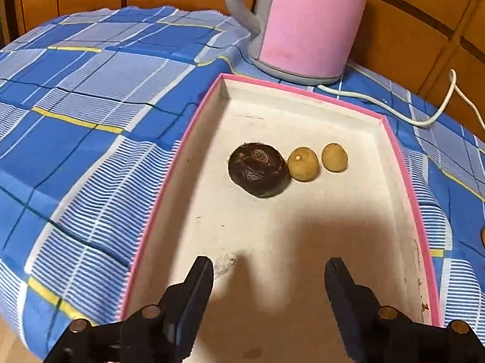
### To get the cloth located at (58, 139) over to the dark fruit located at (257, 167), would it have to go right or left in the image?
Right

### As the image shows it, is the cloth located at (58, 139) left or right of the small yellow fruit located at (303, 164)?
Left

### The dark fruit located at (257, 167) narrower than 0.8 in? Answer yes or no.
No

